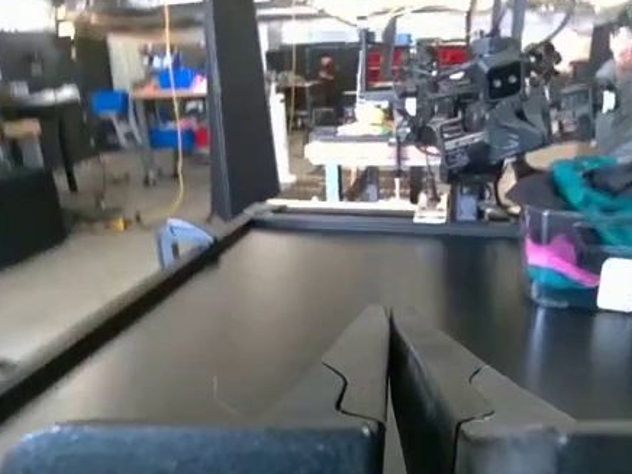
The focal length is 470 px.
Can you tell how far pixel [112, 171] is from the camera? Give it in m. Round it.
5.59
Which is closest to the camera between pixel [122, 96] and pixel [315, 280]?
pixel [315, 280]
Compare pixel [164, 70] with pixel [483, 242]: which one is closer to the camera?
pixel [483, 242]
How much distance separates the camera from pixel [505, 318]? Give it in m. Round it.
0.48
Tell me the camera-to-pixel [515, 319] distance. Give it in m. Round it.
0.47
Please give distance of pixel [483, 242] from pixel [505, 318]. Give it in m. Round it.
0.24
